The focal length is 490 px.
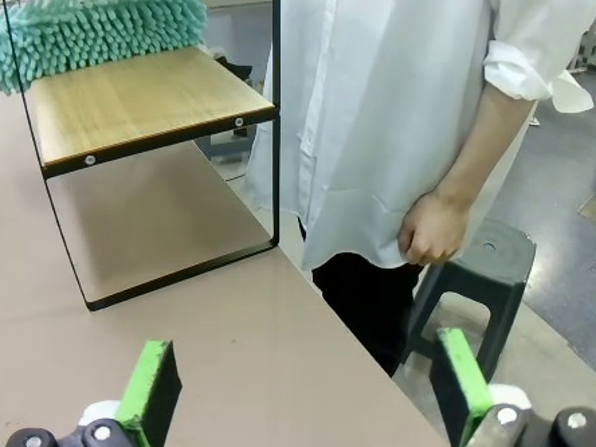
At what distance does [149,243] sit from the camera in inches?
20.44

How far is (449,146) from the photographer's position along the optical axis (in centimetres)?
58.4

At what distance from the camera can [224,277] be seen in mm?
484

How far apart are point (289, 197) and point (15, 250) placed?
0.427 metres

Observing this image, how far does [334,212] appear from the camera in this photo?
0.688 metres

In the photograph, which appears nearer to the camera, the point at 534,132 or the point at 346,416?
the point at 346,416

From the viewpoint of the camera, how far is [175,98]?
0.437m

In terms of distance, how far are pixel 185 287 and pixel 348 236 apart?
31.0cm

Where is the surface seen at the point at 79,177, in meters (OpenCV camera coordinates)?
(-0.301, -0.062, 0.619)

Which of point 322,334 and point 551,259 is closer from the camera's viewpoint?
point 322,334

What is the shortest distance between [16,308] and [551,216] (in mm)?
2204

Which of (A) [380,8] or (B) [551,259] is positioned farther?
(B) [551,259]

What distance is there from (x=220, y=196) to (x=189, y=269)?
142mm

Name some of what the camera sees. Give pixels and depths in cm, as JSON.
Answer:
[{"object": "shelf", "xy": [144, 97], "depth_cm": 44.2}, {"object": "duster", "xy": [89, 27], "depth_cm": 50.1}, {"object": "dark stool", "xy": [479, 263], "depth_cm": 122.3}, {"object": "white coat", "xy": [444, 62], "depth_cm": 52.2}]

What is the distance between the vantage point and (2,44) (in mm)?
443

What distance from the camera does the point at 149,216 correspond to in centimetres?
56.0

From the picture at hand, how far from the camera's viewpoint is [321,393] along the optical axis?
38.0cm

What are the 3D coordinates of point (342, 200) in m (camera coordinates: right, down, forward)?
(0.063, -0.032, 0.675)
